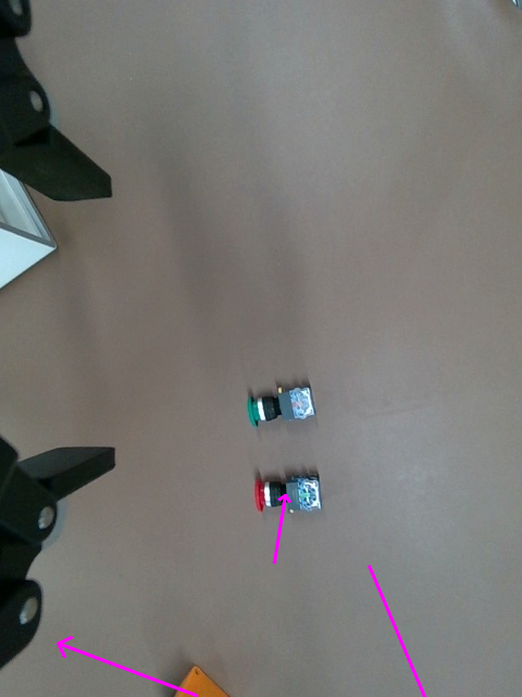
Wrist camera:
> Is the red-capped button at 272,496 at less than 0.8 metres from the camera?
yes
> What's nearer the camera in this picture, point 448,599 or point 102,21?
point 448,599
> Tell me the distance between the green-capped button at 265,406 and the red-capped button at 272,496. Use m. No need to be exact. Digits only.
0.11
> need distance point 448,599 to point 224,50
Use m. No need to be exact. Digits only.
0.74
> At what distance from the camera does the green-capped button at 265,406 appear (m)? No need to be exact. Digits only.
0.50
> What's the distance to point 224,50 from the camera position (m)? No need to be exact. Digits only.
0.55
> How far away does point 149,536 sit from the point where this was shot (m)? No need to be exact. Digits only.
0.56
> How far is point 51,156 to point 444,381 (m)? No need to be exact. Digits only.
0.47
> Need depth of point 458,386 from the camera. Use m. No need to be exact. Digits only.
0.48
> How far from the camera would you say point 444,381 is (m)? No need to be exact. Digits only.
0.49
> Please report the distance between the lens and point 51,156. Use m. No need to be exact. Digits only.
0.12
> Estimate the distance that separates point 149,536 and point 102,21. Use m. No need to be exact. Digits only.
0.72
